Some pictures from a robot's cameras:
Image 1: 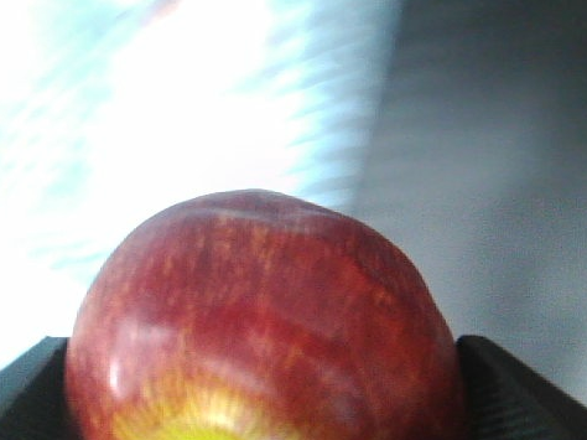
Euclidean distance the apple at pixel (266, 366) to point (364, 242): 4 cm.
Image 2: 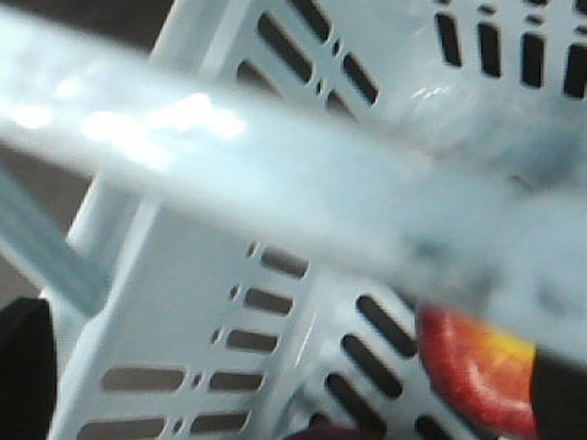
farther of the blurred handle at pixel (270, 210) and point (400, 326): Point (400, 326).
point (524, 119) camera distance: 31 cm.
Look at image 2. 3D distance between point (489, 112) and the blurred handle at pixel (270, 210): 25 cm.
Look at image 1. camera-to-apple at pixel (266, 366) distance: 8 cm.
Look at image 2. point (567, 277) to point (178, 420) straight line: 21 cm.
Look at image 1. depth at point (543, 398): 10 cm.
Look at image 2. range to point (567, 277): 7 cm.
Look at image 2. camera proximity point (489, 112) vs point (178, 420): Point (178, 420).
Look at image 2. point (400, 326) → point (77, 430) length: 15 cm.
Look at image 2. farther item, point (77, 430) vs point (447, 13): Point (447, 13).
